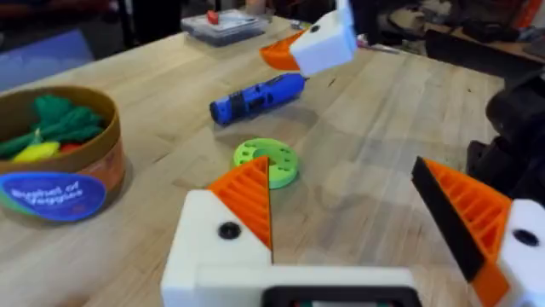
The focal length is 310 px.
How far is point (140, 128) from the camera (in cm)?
46.9
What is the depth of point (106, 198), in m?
0.338
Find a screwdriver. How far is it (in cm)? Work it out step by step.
Pixel: (257, 96)
Edge pixels: (254, 85), (263, 111)
Size in pixels = √((263 - 254)² + (111 - 85)²) = 28 px
Actual size ≈ 4.6 cm
Distance = focal length × actual size / size in pixels = 310 × 4.6 / 28 = 50.9 cm
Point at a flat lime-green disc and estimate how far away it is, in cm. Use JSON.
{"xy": [283, 170], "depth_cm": 40.1}
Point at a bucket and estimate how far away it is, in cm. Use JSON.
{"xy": [58, 166], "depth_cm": 26.8}
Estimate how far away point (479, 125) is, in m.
0.591
